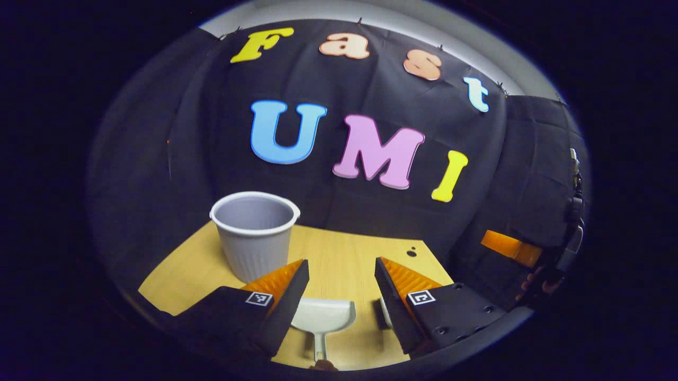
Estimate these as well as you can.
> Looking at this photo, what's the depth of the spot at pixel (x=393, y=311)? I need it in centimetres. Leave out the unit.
7.4
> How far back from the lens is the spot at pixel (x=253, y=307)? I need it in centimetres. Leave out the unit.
5.5
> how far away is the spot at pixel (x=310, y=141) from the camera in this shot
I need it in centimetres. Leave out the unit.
50.4
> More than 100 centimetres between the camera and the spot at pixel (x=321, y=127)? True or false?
False.
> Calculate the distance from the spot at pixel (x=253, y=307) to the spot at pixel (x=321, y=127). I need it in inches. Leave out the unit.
20.8
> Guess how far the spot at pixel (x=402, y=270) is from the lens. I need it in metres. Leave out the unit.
0.111
